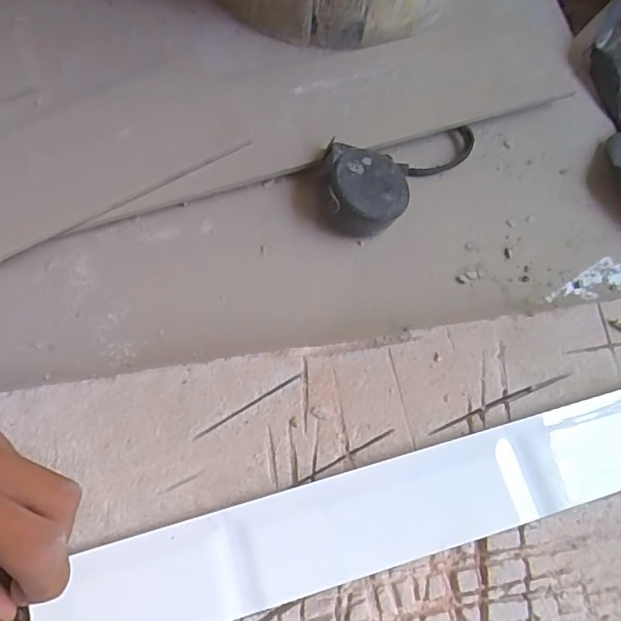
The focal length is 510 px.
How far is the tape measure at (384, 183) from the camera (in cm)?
41.0
